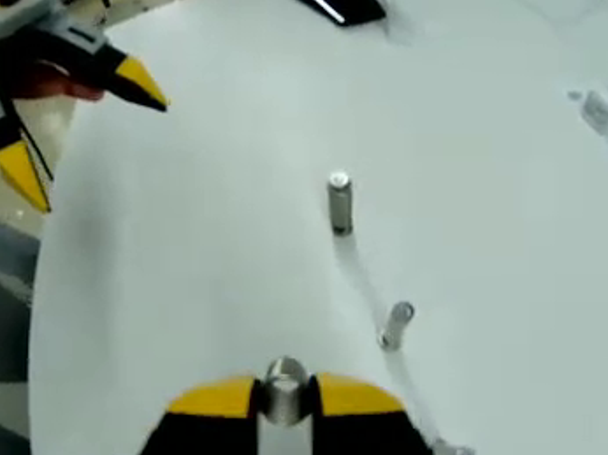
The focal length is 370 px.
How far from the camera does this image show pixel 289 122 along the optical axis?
332 mm

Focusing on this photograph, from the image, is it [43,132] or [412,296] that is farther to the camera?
[43,132]

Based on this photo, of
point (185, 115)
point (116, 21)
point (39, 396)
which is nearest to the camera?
point (39, 396)

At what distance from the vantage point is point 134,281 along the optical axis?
263 mm

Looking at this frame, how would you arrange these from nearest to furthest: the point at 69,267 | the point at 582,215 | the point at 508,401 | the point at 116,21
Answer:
the point at 508,401 → the point at 582,215 → the point at 69,267 → the point at 116,21

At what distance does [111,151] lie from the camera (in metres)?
0.346

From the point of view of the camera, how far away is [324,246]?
0.262 metres

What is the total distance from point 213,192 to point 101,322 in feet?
0.464

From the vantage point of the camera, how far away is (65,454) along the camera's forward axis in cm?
19.1

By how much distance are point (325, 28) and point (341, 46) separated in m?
0.051

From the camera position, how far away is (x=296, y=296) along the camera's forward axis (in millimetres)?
245

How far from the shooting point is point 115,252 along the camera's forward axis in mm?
279

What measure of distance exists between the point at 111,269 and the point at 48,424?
14.2 centimetres

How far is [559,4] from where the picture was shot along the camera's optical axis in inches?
16.95

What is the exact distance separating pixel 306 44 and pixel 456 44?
0.182 m

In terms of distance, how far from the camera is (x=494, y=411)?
7.34 inches

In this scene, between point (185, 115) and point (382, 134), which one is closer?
point (382, 134)

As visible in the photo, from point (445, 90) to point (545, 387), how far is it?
0.284 m

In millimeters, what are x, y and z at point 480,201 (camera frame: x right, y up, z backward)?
(138, 19, -264)

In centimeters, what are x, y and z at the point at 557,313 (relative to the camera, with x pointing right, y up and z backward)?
(17.8, -6.3, -21.0)

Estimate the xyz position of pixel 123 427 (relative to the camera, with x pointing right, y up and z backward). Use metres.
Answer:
(-0.120, -0.140, -0.204)

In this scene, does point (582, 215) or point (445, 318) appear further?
point (582, 215)

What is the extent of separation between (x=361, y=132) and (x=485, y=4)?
0.353 meters
